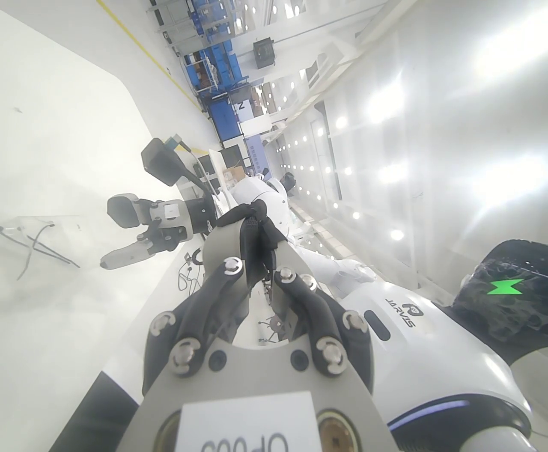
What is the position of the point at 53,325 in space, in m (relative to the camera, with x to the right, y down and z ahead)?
(-0.297, 0.143, 0.270)

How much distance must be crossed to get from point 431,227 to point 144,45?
599.8 cm

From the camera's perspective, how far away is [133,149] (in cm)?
61.6

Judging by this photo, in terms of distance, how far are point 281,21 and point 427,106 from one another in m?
3.662

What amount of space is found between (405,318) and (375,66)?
555.1 cm

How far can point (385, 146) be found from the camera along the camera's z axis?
434.0cm

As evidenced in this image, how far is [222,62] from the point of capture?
4730 mm

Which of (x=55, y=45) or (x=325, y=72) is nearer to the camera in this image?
(x=55, y=45)

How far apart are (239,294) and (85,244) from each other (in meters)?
0.413

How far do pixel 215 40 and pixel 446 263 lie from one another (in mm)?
6873

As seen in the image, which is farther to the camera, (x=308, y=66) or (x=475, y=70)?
(x=308, y=66)

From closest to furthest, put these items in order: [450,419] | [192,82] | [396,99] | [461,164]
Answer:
[450,419] < [461,164] < [396,99] < [192,82]

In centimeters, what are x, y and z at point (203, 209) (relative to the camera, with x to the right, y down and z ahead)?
(-9.4, -2.3, 29.8)

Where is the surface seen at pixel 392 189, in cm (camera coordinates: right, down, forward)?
(301.1, -81.9, 444.6)

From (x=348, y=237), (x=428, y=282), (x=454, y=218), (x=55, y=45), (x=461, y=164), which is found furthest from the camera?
(x=348, y=237)

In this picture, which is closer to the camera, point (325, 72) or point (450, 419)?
point (450, 419)

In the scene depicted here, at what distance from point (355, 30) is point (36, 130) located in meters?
6.268

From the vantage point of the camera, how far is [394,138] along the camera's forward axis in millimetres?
4068

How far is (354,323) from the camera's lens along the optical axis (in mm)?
72

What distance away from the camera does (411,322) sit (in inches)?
14.58

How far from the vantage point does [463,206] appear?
128.05 inches

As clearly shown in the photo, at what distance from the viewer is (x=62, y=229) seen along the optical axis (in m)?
0.325

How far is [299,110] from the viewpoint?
6543 millimetres
